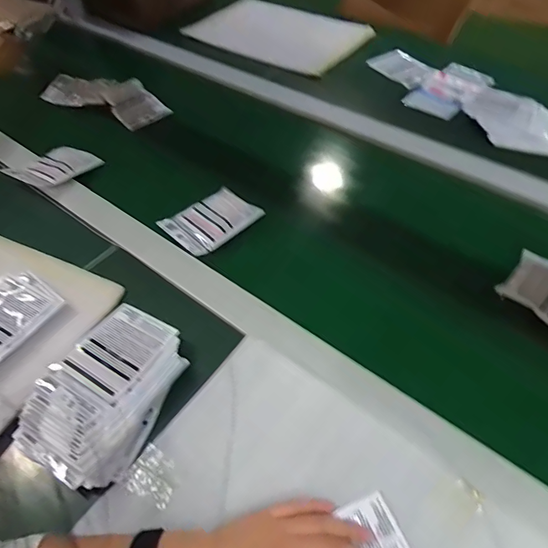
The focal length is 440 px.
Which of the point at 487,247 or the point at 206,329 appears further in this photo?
the point at 487,247

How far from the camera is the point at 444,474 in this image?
1.387 ft

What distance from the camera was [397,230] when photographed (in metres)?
0.733

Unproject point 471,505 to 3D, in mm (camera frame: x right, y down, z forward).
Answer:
(183, 213, 407)

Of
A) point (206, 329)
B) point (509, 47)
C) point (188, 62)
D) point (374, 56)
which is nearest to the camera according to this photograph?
point (206, 329)

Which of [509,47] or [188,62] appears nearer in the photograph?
[509,47]

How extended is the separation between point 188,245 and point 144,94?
0.436 meters

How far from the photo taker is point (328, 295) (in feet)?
2.445

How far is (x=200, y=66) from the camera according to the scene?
1300 mm

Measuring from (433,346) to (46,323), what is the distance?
613 mm

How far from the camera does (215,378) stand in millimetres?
494

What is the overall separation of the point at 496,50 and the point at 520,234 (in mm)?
599

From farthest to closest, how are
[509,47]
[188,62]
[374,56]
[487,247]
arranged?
1. [188,62]
2. [509,47]
3. [374,56]
4. [487,247]

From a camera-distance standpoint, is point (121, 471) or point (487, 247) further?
point (487, 247)

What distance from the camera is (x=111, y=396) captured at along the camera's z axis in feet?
1.544

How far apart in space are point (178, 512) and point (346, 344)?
0.424 m

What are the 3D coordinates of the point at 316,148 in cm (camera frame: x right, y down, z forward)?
(24.3, -70.9, 245.2)

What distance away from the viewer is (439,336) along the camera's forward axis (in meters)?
0.775

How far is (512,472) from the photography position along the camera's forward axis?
16.26 inches

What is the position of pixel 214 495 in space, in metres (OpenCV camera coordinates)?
(-0.058, 0.216, 0.436)

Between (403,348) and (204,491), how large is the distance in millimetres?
464

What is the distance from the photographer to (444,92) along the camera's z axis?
86.2 cm

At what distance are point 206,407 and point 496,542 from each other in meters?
0.297
